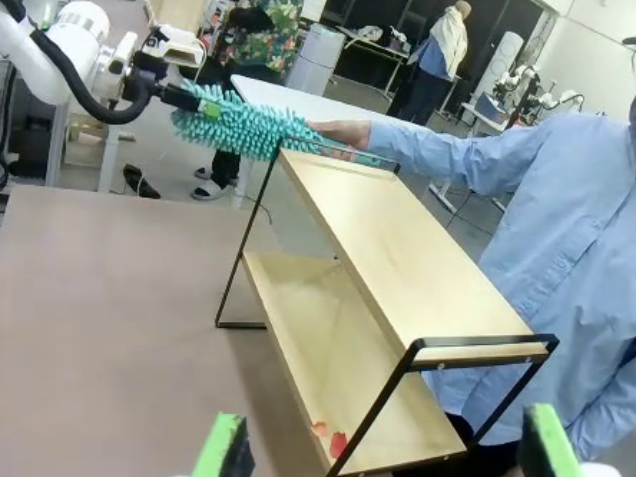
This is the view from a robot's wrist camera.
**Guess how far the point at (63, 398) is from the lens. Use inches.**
I'd estimate 24.6 in.

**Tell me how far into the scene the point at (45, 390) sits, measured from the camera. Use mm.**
624 mm.

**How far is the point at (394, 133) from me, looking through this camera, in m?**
About 0.954 m from the camera.

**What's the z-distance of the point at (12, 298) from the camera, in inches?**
Approximately 28.9 in.

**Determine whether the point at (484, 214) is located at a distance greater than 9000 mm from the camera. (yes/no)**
No

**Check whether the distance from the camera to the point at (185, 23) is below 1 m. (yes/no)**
No

